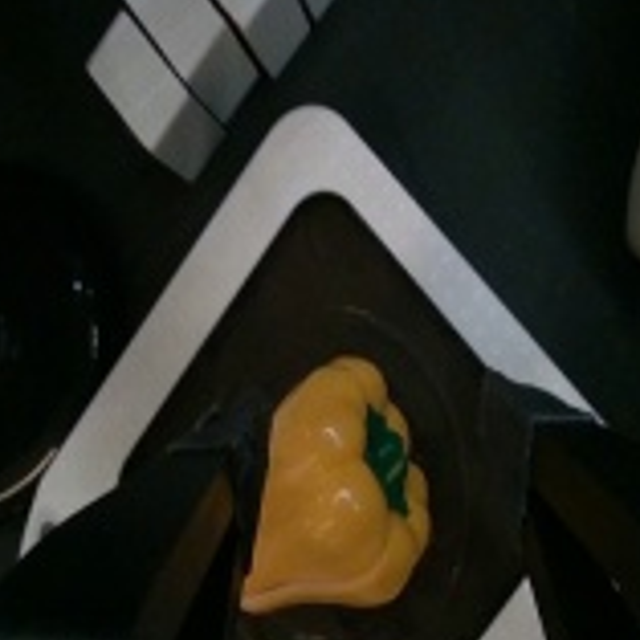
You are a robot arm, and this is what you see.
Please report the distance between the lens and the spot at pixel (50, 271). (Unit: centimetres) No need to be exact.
Close to 23 cm.

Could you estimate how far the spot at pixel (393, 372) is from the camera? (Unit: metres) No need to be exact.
I'd estimate 0.21 m.

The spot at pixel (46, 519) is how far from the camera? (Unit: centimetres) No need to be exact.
The camera is 23 cm from the spot at pixel (46, 519).

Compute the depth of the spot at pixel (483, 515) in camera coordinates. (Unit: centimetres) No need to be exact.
Depth: 20 cm.

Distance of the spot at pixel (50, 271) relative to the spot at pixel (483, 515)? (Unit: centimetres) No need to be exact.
Looks like 16 cm.

